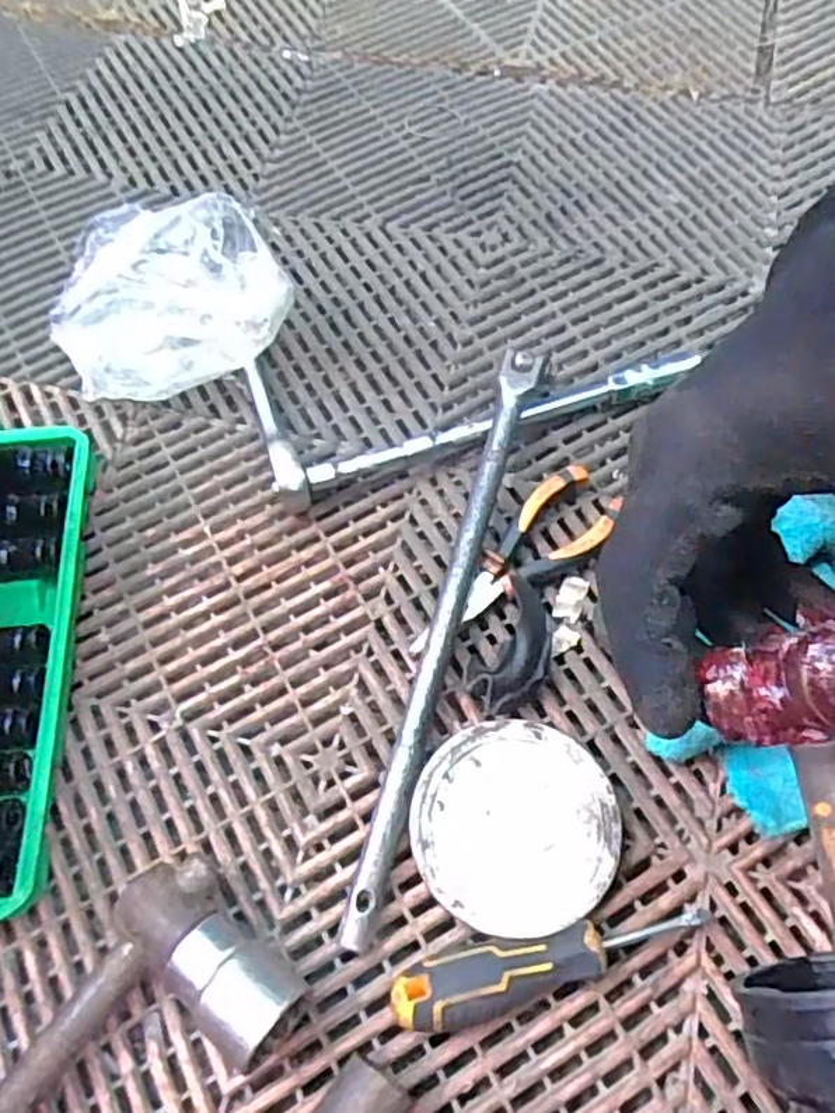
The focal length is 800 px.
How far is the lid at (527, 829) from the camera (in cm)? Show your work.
Edges: (514, 718), (514, 940)
Physical size across the line of sight ≈ 11.3 cm
Apparent size = 940 - 718 = 222 px
Depth = focal length * physical size / apparent size = 800 * 11.3 / 222 = 40.7 cm
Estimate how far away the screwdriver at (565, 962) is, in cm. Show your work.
Edges: (398, 1026), (706, 910)
Physical size across the line of sight ≈ 15.2 cm
Apparent size = sqrt((706 - 398)^2 + (1026 - 910)^2) = 329 px
Depth = focal length * physical size / apparent size = 800 * 15.2 / 329 = 37.0 cm
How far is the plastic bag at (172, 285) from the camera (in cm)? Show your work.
Edges: (58, 297), (295, 297)
Physical size across the line of sight ≈ 16.0 cm
Apparent size = 295 - 58 = 237 px
Depth = focal length * physical size / apparent size = 800 * 16.0 / 237 = 54.0 cm
